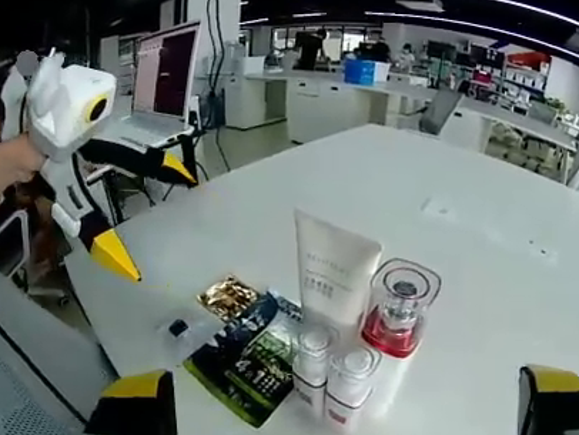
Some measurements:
* **the laptop at (164, 83) camera depth:** 629 mm
* **camera distance difference the white table at (564, 325) vs the point at (111, 77):** 59 mm
* **measured depth of the white tube at (332, 271):** 182 mm
* **the point at (150, 163) depth value:** 277 mm
* **range to the point at (432, 10):** 4401 mm
